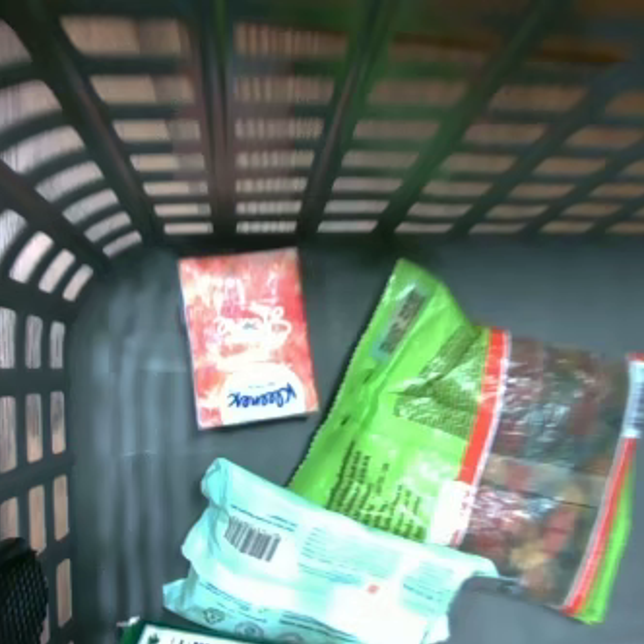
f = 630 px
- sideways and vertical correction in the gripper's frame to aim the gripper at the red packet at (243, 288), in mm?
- In the tool frame, pointing the fingers straight at the red packet at (243, 288) calls for a shift of 48 mm to the left and 21 mm down.
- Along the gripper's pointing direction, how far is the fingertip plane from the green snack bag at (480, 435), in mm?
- I'd say 177 mm.
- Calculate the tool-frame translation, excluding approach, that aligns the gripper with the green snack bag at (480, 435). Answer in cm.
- Shift 5.7 cm to the right and 9.3 cm down.
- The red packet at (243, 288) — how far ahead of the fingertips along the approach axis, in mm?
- 180 mm along the approach axis.
